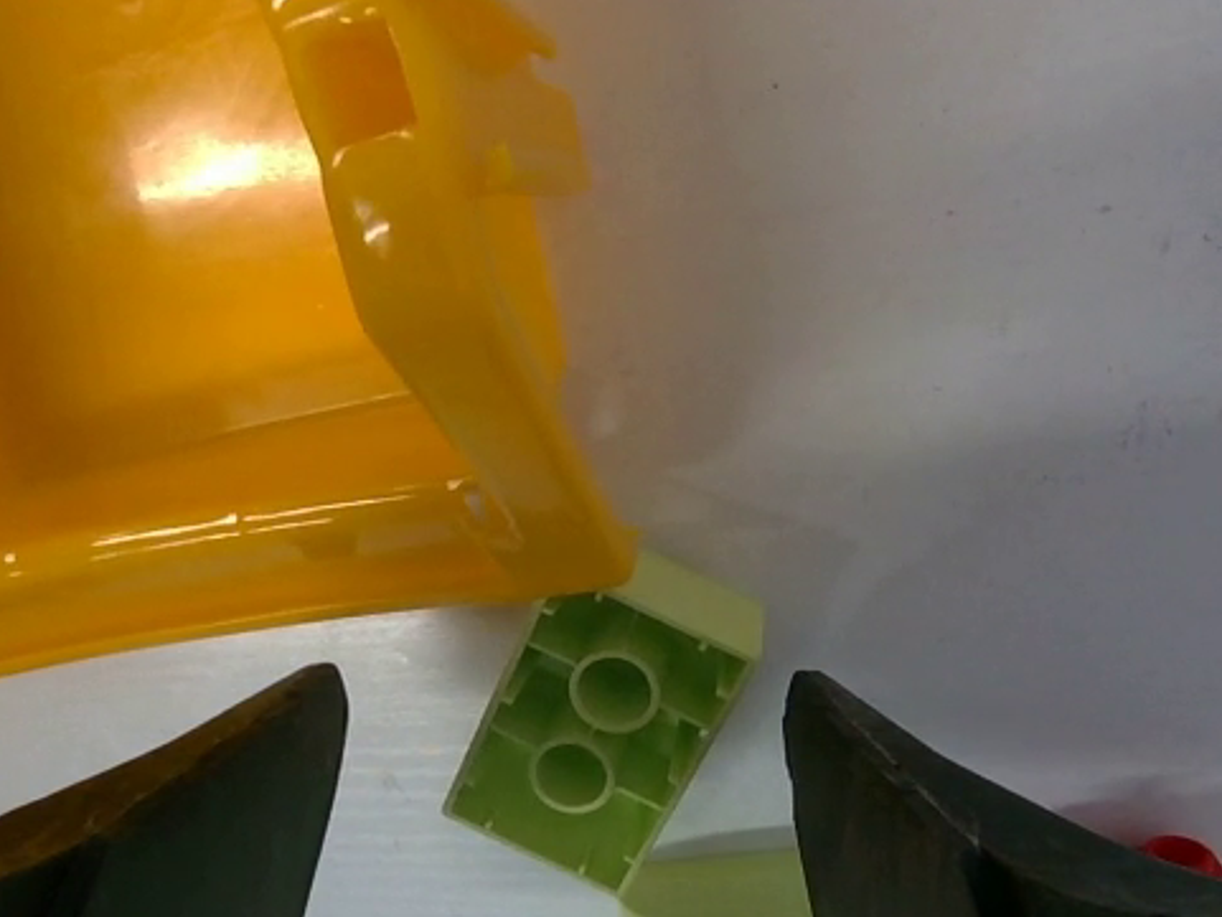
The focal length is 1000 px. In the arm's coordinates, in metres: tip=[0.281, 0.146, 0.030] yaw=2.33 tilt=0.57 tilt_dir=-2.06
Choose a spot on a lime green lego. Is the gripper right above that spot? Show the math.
Lime green lego: pixel (623, 679)
Going straight down, the gripper lands at: (561, 695)
Offset right in the image ≈ 0.010 m
Offset up in the image ≈ 0.005 m
Image right, in the arm's axes = (cos(yaw), sin(yaw)) = (cos(2.33), sin(2.33)) = (-0.688, 0.725)
Image up, in the arm's axes = (-sin(yaw), cos(yaw)) = (-0.725, -0.688)
Move = offset right · image right + offset up · image up = 0.010 · (-0.688, 0.725) + 0.005 · (-0.725, -0.688) = (-0.011, 0.004) m
New position = tip + move = (0.281, 0.146) + (-0.011, 0.004) = (0.270, 0.150) m
Distance to move = √((-0.011)² + 0.004²) = 0.012 m
Lined up (within 0.02 m)? 0.012 < 0.02, so yes
